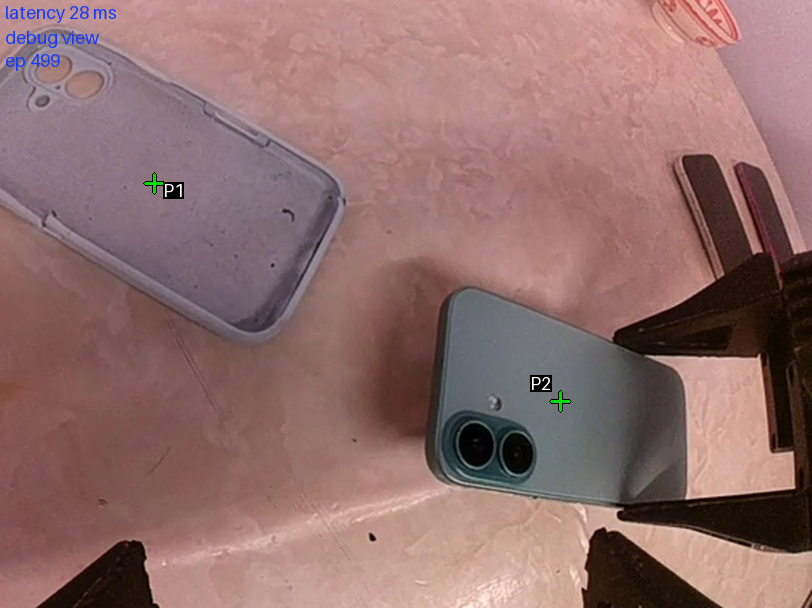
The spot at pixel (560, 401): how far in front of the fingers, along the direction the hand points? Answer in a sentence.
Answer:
Projected onto the approach axis, the distance from the fingertips to the spot at pixel (560, 401) comes to 0.087 m.
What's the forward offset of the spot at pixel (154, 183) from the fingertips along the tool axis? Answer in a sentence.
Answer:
To be level with the spot at pixel (154, 183), the gripper must still advance 0.118 m.
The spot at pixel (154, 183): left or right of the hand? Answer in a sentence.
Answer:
Horizontally, the spot at pixel (154, 183) is offset from the gripper to the left.
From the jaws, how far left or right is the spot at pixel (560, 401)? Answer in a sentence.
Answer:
The left/right displacement of the spot at pixel (560, 401) relative to the tool tip is 0.073 m to the right.
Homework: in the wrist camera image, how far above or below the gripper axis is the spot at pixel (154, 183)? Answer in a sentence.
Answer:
Viewed through the wrist-mounted camera, the spot at pixel (154, 183) is displaced vertically from the gripper's boresight by 0.053 m up.
